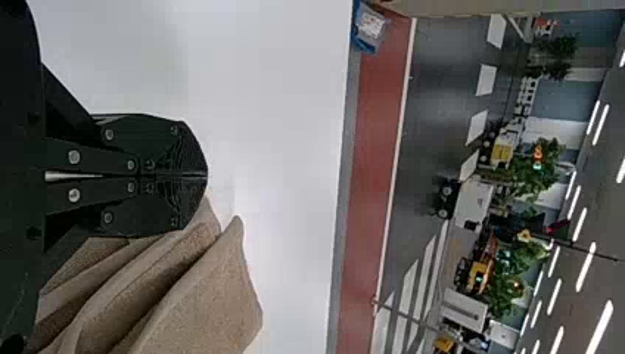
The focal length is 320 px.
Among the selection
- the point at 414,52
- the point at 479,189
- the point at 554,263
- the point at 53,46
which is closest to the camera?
the point at 53,46

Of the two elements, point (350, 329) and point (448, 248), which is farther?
point (448, 248)

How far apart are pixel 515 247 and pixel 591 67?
7.059 m

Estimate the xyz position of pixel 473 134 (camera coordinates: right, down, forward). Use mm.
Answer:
(3416, -864, 6736)

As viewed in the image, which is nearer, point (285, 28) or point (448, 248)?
point (285, 28)

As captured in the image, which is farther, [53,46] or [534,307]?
[534,307]

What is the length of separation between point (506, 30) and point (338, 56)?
8717mm

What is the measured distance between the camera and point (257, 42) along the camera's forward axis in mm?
316

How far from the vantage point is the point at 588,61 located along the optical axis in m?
11.337

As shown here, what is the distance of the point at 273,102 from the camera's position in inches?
13.99

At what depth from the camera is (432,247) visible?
18.273 ft

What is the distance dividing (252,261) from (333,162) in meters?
0.191

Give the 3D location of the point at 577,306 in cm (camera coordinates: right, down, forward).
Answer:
(575.1, 283.7, 687.6)

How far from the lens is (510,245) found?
485.23 inches

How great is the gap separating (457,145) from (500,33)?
2916 mm

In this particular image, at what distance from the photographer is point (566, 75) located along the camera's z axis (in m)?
11.843

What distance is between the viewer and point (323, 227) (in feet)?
1.682

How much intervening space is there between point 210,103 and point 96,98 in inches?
3.65

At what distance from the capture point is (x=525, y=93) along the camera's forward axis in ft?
41.132

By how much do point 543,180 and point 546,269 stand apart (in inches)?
233.28

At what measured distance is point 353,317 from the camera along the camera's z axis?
10.161 feet

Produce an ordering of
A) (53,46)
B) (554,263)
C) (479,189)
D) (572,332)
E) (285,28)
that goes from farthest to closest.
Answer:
(554,263)
(572,332)
(479,189)
(285,28)
(53,46)

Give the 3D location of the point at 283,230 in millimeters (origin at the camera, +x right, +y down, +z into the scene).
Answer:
(-39, 74, 428)
